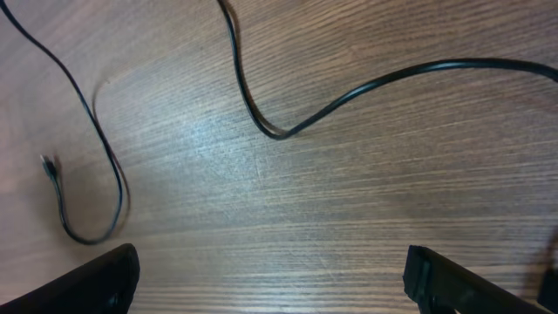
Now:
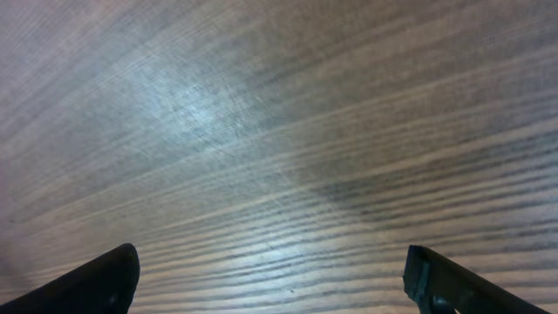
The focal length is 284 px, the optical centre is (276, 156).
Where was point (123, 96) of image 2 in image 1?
[221, 166]
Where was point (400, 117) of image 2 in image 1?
[445, 235]
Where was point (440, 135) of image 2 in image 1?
[474, 256]
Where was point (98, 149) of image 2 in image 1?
[186, 200]
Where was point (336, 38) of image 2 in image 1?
[405, 170]
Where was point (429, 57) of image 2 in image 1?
[472, 199]
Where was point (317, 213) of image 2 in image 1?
[365, 293]
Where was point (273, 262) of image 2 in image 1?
out of view
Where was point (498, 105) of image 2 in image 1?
[520, 244]
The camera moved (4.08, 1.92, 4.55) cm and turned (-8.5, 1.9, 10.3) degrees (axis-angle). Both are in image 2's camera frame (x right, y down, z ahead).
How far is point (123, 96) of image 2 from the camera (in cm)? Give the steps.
Match in image 1: (221, 166)
Lens distortion: small
With the camera's turn undone = (221, 166) rotated by (8.5, -1.9, -10.3) degrees = (210, 135)
Shift in x = 210 - 123 = 87 px
Pixels from centre = 210 - 276 = -66 px
Depth = (focal length * move right - pixels from centre * move ahead) / shift = (284 * 4.08 - (-66) * 4.55) / 87 = (1158.72 - (-300.3)) / 87 = 1459.02 / 87 = 16.8 cm
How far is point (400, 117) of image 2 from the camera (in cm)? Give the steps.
Match in image 1: (445, 235)
Lens distortion: small
With the camera's turn undone = (445, 235) rotated by (8.5, -1.9, -10.3) degrees = (436, 161)
Shift in y = 161 - 117 = 44 px
Pixels from centre = 161 - 156 = 5 px
Depth = (focal length * move down - pixels from centre * move ahead) / shift = (284 * 1.92 - 5 * 4.55) / 44 = (545.28 - 22.75) / 44 = 522.53 / 44 = 11.9 cm
